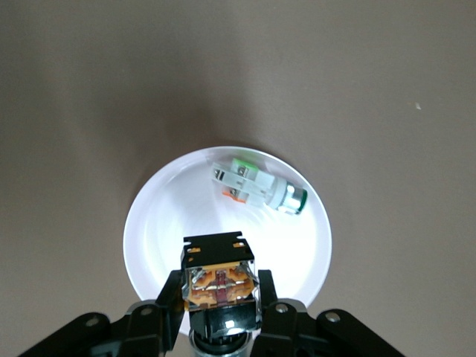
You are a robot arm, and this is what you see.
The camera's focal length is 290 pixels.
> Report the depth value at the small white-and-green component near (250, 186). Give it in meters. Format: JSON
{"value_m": 0.223}
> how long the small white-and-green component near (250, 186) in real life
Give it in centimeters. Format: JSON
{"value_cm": 7.9}
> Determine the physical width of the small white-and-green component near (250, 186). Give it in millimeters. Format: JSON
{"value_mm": 27}
